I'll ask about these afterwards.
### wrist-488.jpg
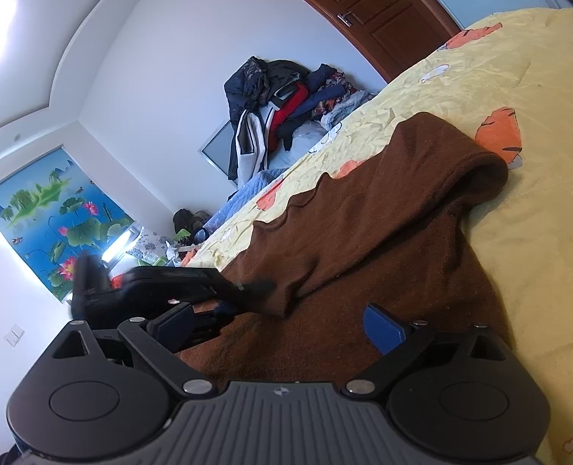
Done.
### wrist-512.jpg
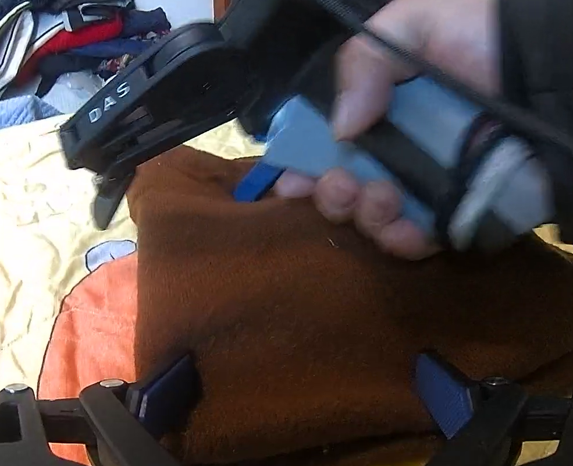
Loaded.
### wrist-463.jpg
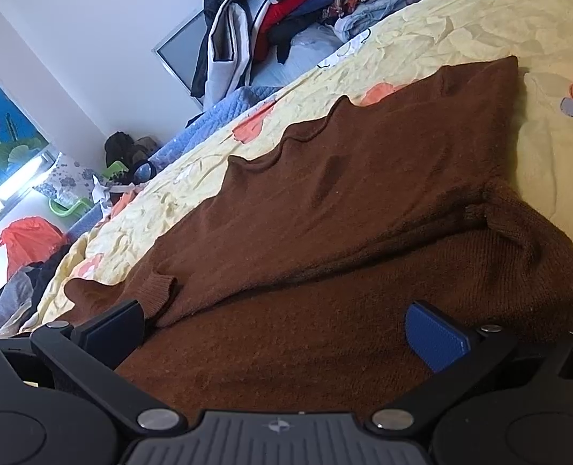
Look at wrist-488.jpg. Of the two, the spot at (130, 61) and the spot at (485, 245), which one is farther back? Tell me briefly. The spot at (130, 61) is the more distant one.
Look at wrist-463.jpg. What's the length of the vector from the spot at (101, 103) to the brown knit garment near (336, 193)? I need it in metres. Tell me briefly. My estimate is 3.09 meters.
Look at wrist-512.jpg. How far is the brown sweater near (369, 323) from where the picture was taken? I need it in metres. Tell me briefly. The brown sweater near (369, 323) sits about 0.14 meters away.
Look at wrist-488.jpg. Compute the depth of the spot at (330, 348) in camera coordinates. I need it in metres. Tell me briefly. Maybe 0.15 meters.
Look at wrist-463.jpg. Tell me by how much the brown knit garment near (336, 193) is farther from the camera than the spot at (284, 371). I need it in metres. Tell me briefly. 0.09 meters more distance.
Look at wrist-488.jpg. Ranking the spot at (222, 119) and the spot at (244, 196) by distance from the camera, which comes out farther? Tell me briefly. The spot at (222, 119) is more distant.
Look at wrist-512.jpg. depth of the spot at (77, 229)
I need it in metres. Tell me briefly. The camera is 0.28 meters from the spot at (77, 229).
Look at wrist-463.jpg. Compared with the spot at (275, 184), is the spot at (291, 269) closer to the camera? yes
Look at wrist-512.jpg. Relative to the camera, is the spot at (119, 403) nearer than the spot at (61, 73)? yes
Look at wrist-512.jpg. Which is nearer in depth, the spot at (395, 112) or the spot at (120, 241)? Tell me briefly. The spot at (395, 112).
